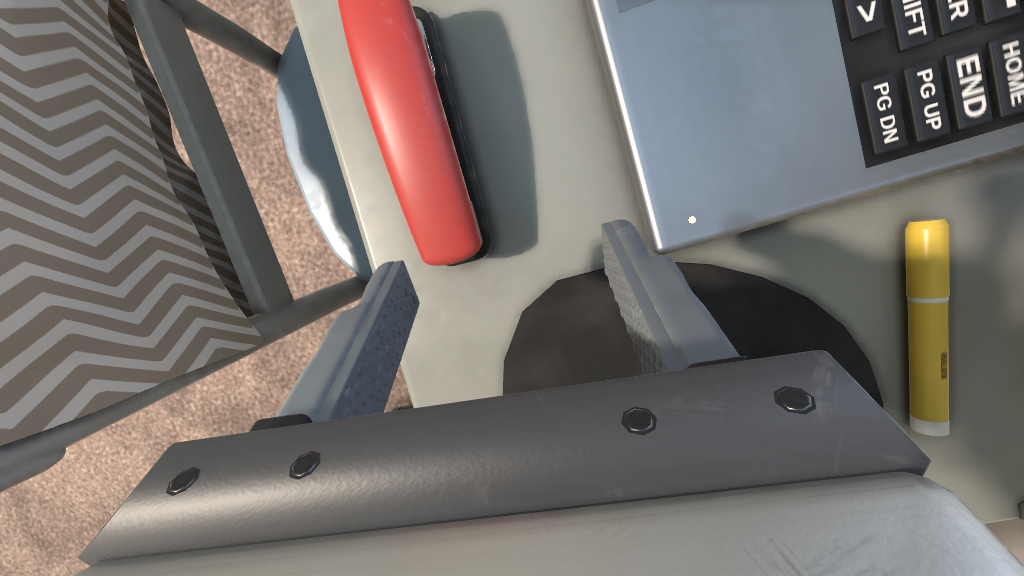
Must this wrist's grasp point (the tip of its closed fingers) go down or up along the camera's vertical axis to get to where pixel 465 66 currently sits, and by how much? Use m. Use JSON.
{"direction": "up", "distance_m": 0.122}

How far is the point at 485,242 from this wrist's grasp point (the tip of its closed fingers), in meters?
0.099

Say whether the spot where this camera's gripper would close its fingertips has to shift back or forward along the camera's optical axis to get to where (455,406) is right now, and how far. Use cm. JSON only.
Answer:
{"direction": "back", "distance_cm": 8.5}

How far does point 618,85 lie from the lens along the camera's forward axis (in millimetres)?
222

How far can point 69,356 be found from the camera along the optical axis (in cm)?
25.8

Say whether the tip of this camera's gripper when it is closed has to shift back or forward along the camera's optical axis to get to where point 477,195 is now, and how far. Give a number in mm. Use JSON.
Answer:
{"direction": "forward", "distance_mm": 93}

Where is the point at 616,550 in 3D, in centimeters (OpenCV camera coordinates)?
(1.1, 2.8, 4.4)

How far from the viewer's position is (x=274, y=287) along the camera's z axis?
43.6cm

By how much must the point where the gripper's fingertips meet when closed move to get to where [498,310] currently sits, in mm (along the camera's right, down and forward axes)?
(-6, 23, 109)

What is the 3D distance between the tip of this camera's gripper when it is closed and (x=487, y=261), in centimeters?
10.7

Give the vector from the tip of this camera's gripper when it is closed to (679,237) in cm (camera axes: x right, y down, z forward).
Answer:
(9.6, -2.0, 7.7)

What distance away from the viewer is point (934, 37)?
0.205 m

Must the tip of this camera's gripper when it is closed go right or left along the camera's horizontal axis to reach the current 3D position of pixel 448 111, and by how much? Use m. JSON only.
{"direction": "left", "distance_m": 0.034}

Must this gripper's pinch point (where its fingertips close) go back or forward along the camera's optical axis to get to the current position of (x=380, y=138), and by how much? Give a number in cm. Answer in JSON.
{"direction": "forward", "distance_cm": 4.7}

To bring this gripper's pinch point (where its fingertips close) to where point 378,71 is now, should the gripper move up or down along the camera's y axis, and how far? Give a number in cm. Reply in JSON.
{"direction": "up", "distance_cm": 9.2}

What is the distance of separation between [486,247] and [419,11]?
0.138 meters

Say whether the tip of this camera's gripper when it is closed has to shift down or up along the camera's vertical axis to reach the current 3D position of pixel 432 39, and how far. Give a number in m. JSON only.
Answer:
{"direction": "up", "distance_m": 0.133}

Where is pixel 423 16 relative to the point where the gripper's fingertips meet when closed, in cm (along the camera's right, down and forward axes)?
(-4.8, -14.6, 8.2)
